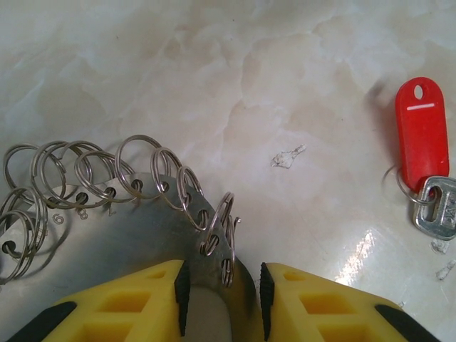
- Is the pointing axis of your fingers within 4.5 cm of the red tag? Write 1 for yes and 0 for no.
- 0
